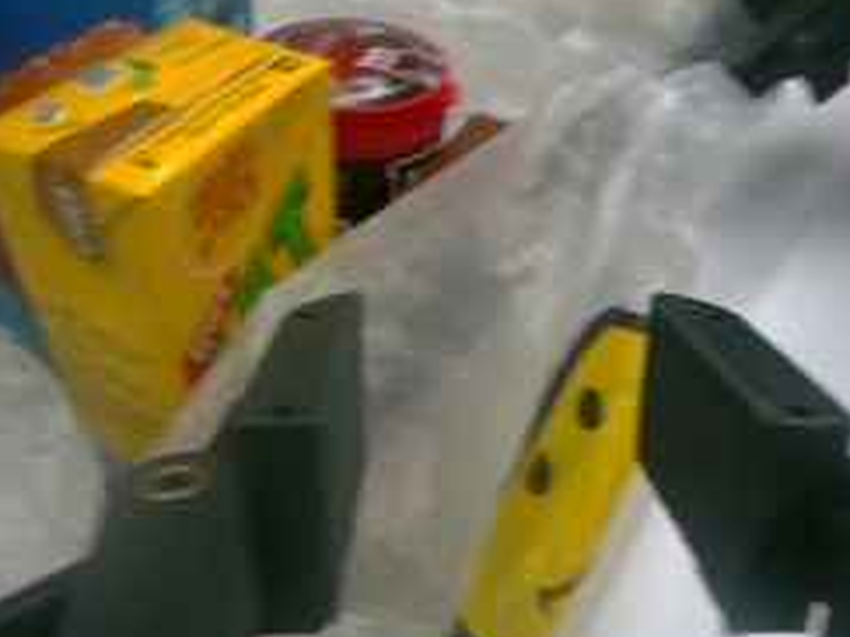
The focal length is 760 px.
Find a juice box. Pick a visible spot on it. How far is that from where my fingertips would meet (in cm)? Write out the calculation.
Where the fingertips would meet: at (523, 421), depth ≈ 11.2 cm
Juice box: at (148, 204), depth ≈ 13.1 cm
Forward = object depth - fingertip depth = 13.1 - 11.2 = 1.9 cm
Right of the fingertips ≈ -6.3 cm
Down from the fingertips ≈ -3.6 cm
Distance = √(forward² + right² + down²) = √(1.9² + (-6.3)² + (-3.6)²) = 7.5 cm
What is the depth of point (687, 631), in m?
0.200
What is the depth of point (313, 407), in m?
0.082
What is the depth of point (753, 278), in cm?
30.6
